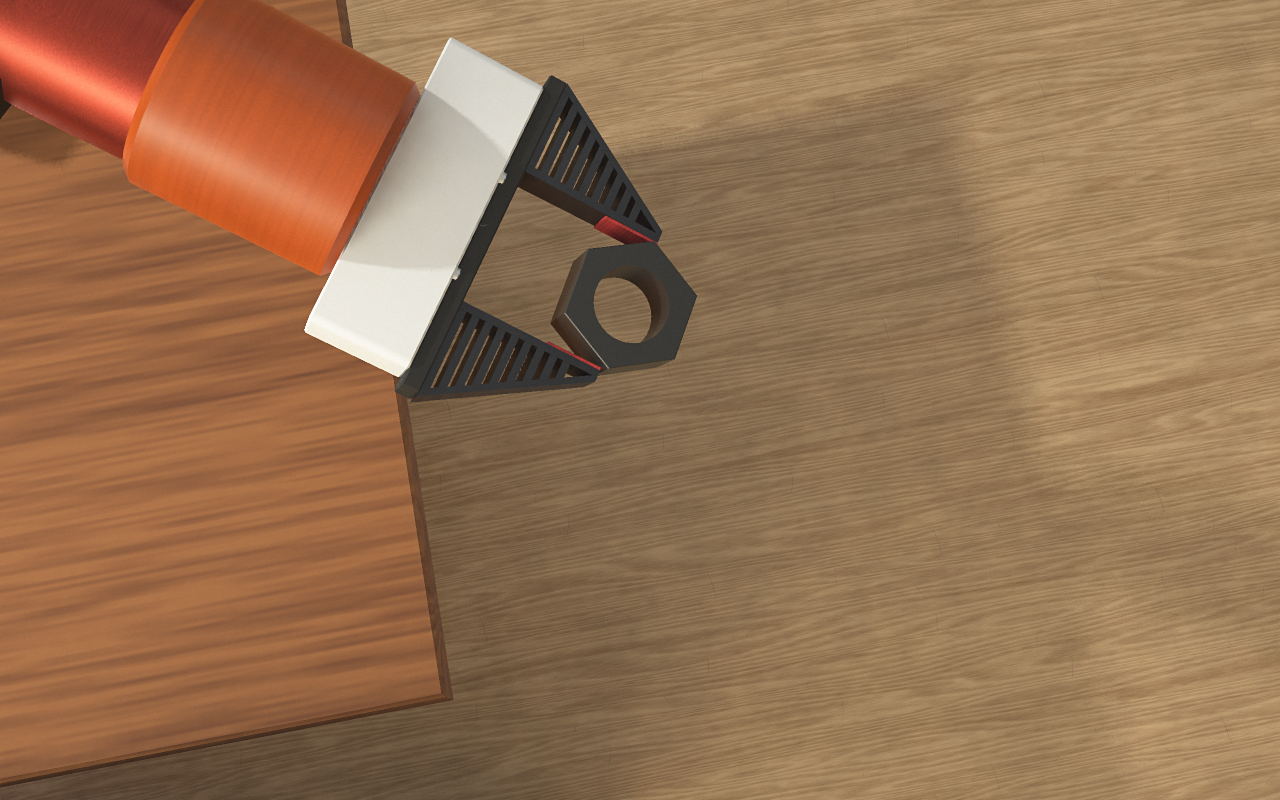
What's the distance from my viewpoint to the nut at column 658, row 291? 46.4 cm.
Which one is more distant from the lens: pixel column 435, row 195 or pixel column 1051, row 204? Pixel column 1051, row 204.
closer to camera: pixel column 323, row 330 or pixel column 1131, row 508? Pixel column 323, row 330.
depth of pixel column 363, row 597 70.6 cm.
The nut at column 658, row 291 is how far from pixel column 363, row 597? 31.0 cm.
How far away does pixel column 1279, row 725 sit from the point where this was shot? 134.6 cm.
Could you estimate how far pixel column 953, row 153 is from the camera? 149.5 cm.
